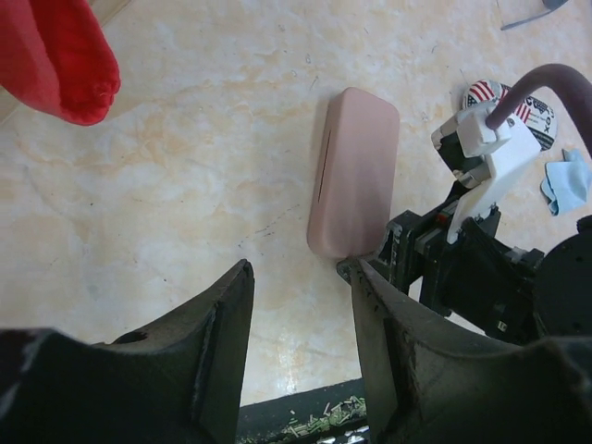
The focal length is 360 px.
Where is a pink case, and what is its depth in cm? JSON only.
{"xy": [350, 213], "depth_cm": 32.1}
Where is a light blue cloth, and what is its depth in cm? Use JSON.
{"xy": [566, 184], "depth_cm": 51.6}
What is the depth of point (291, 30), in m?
0.355
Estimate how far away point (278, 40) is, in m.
0.347
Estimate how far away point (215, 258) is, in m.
0.290
